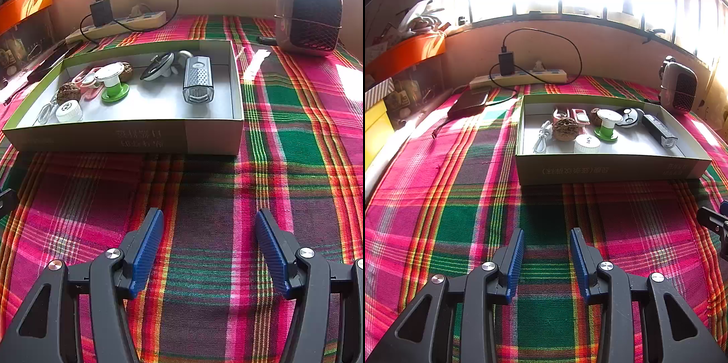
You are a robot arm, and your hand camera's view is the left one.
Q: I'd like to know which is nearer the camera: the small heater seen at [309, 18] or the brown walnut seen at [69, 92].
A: the brown walnut
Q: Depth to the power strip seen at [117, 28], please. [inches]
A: around 14 in
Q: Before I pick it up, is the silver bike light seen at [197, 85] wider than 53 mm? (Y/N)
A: N
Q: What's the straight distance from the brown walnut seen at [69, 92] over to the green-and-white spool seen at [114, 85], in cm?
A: around 5 cm
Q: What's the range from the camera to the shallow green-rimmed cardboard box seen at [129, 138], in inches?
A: around 6 in
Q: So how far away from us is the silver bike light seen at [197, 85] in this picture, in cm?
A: around 17 cm
